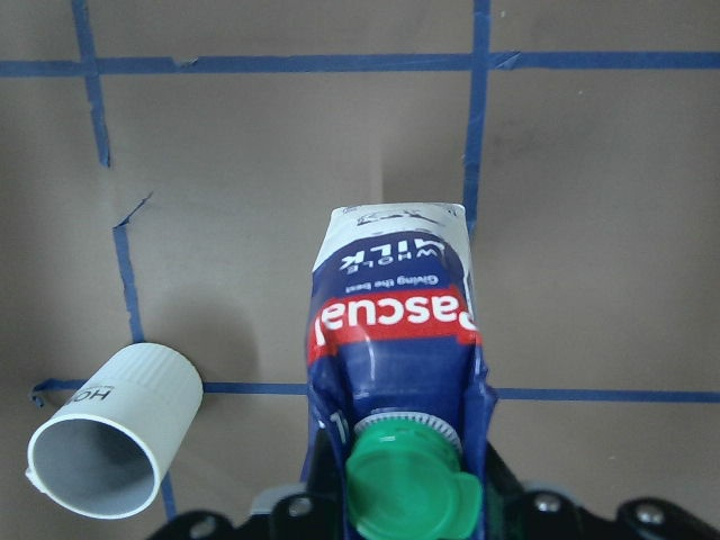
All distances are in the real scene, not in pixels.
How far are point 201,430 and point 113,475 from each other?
2.97 inches

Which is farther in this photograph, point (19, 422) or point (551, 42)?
point (19, 422)

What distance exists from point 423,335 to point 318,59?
9.34 inches

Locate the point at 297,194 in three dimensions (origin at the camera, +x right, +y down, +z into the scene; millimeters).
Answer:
(-44, -51, 354)

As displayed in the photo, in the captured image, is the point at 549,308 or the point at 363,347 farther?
the point at 549,308

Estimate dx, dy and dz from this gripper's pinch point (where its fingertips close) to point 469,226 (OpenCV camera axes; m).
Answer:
(0.061, -0.087, 0.196)

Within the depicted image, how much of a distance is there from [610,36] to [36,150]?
0.375 meters

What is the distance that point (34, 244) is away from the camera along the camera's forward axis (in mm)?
378

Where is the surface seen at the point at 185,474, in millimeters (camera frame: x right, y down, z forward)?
(-152, 175, 449)

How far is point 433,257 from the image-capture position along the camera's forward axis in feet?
0.557

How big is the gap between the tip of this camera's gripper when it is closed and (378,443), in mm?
31

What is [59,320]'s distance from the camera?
0.400 metres

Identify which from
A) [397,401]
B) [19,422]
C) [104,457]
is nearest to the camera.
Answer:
[397,401]

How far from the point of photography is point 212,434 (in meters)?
0.432

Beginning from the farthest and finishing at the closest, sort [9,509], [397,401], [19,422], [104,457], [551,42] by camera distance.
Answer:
[9,509]
[19,422]
[104,457]
[551,42]
[397,401]

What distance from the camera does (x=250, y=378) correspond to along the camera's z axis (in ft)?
1.345

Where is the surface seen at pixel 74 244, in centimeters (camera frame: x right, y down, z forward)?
(-20.7, -1.8, 37.7)

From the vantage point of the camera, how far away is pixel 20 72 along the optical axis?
33.5 cm

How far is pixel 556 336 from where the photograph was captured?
38.3cm

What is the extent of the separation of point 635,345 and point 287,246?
26.2 cm

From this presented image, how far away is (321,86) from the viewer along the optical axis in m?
0.329

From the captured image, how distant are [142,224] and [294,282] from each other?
11.4 centimetres

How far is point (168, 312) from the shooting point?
1.288 feet

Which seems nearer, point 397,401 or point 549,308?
point 397,401

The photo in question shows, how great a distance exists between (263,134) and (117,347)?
0.674 ft

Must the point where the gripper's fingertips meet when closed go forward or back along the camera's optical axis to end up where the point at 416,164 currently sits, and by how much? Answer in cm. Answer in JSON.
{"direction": "forward", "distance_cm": 18.3}

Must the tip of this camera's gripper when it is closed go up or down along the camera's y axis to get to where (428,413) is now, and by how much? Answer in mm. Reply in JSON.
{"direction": "up", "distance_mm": 19}
